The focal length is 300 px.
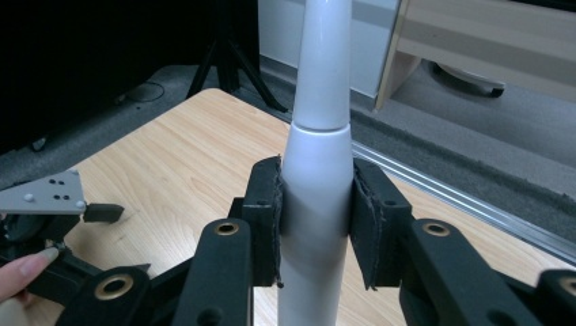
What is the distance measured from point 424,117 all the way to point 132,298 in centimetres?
154.8

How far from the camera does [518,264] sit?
0.34 metres

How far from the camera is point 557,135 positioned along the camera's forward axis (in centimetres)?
132.2

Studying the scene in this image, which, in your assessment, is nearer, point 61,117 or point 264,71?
point 61,117

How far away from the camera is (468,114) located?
4.690 feet

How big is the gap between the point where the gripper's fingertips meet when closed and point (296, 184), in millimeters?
27

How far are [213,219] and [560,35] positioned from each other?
1180 millimetres

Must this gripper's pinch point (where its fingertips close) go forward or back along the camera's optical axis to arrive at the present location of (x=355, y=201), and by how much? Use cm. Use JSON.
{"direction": "back", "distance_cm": 2.2}

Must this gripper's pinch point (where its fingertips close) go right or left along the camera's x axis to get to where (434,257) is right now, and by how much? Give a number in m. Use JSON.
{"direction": "right", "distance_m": 0.021}

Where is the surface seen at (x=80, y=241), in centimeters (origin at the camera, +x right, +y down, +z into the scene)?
(-25.5, 9.7, 36.1)

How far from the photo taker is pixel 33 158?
50.18 inches

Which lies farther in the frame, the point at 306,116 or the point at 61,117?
the point at 61,117

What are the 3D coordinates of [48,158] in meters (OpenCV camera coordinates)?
(-1.042, -0.019, 1.276)

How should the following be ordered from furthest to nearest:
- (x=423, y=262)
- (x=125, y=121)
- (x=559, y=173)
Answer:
(x=125, y=121), (x=559, y=173), (x=423, y=262)

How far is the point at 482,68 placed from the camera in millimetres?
1093

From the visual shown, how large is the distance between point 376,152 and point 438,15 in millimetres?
560

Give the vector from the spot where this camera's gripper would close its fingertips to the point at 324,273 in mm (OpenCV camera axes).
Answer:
(3, 30, -14)

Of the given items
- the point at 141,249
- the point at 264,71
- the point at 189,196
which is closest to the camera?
the point at 141,249

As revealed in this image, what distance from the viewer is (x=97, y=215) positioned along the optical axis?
0.35 m

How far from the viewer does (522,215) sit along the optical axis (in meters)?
1.04

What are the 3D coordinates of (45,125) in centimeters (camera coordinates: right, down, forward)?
(-104.9, -16.1, 127.0)

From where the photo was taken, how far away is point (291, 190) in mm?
87

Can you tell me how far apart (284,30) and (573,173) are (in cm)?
142.7

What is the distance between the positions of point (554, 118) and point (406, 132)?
0.73m

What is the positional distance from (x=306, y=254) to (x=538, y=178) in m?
1.45

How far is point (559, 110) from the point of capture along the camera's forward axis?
1.44 meters

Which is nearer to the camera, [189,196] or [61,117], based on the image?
[189,196]
